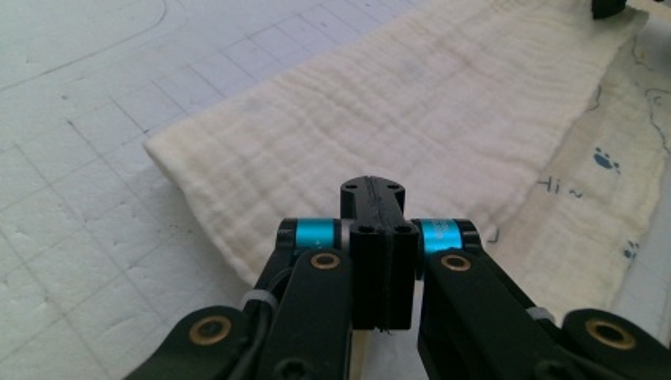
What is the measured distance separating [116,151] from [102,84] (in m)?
0.040

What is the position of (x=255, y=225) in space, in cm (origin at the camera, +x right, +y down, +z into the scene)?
(-2.7, 1.2, 11.7)

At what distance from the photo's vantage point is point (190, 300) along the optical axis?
118mm

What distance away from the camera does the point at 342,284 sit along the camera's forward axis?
6.5cm

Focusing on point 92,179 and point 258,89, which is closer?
point 92,179

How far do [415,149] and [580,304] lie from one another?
0.323ft

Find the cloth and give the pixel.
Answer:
(412, 102)

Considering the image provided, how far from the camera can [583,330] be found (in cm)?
5.5

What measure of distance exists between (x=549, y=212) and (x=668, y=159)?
0.108 meters

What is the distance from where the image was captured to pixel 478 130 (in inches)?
7.32

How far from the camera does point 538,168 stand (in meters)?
0.175

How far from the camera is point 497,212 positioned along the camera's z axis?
157 mm

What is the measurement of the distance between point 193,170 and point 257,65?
8.1 cm

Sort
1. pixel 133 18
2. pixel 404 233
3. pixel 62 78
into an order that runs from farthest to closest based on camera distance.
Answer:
pixel 133 18 → pixel 62 78 → pixel 404 233

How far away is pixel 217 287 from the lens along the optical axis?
0.122m

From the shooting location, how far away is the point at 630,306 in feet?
0.493

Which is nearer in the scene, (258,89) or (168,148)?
(168,148)

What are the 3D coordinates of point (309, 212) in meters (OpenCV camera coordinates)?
(-0.010, 0.009, 0.129)
